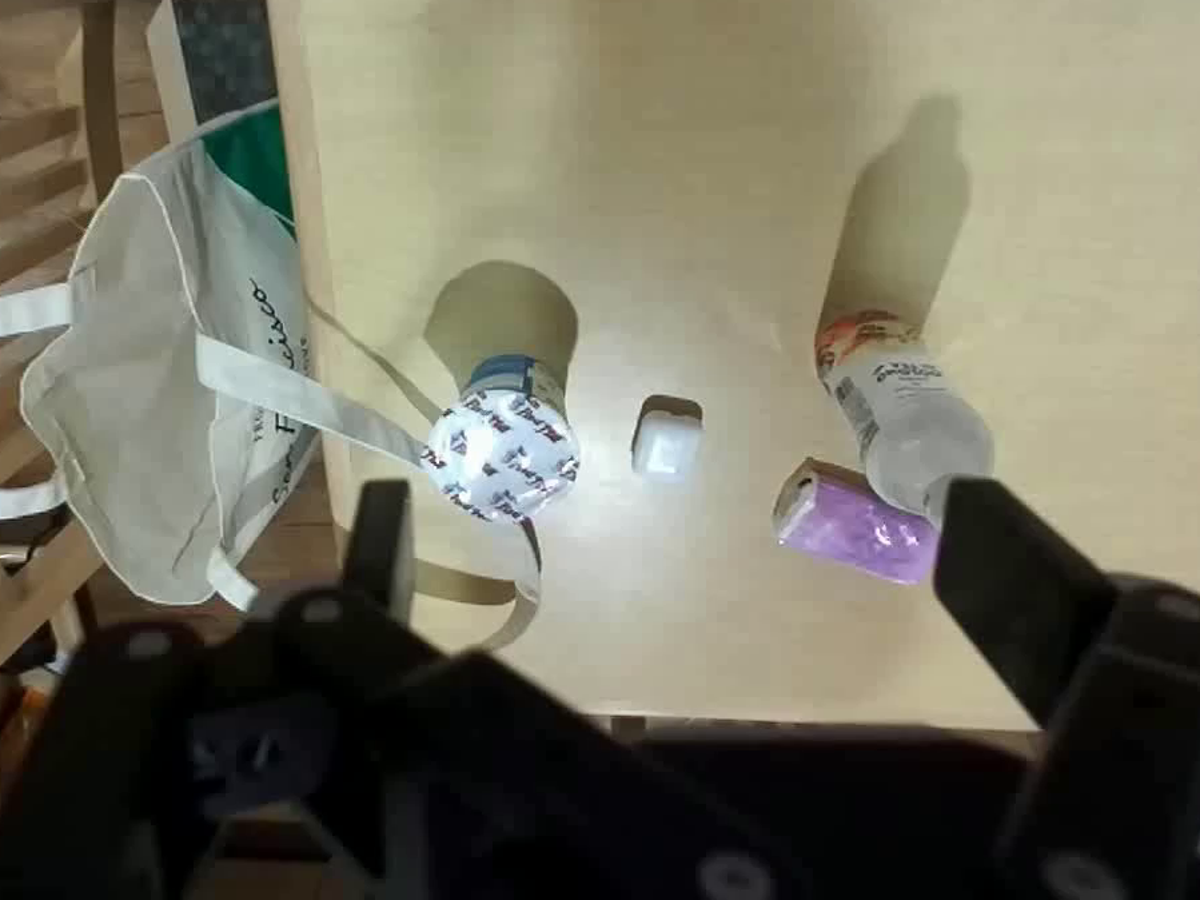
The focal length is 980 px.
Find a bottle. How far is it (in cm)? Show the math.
Position in the image: (923, 434)
Opposite edges: (858, 444), (946, 381)
Apparent span = √((946 − 858)² + (444 − 381)²) = 108 px
Actual span ≈ 5.7 cm
Depth = focal length × actual span ÷ apparent span = 980 × 5.7 ÷ 108 = 51.7 cm
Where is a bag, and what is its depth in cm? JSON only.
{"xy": [175, 367], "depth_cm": 78.1}
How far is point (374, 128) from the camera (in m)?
0.61
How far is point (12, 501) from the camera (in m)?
0.68
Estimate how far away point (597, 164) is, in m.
0.61
